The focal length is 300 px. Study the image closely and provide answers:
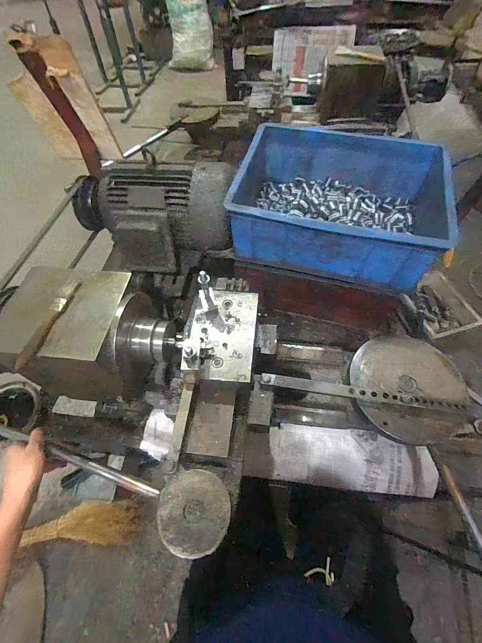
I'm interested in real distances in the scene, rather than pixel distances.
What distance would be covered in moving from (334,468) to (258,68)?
2646 millimetres

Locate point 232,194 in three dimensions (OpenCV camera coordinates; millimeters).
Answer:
(-15, -237, 554)

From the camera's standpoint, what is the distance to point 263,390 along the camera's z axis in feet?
1.708

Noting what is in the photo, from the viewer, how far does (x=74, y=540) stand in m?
1.117

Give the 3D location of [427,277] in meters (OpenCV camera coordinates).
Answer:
(0.498, -0.116, 0.790)

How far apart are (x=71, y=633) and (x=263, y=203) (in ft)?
4.968

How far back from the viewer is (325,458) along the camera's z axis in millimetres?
578

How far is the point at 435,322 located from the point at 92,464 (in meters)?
0.798

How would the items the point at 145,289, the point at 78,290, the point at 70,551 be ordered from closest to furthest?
the point at 78,290 → the point at 145,289 → the point at 70,551

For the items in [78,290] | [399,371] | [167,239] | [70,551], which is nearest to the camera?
[78,290]

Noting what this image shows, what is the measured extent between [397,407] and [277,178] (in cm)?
60.1

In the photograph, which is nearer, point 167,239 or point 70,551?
point 167,239

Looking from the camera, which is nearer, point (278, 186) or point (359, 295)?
point (359, 295)

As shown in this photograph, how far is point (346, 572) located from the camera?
488 millimetres

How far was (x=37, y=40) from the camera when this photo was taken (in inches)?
24.13

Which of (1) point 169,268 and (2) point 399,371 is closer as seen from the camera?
(2) point 399,371

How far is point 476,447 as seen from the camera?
1.922 ft

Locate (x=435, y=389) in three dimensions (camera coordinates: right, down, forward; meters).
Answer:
(0.331, 0.117, 0.505)

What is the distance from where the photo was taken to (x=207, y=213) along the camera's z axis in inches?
25.22

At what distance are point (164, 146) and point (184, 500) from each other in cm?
133.1

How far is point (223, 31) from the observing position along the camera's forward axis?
2.111 m

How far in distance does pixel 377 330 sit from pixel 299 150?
1.575 feet

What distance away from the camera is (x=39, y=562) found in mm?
1079
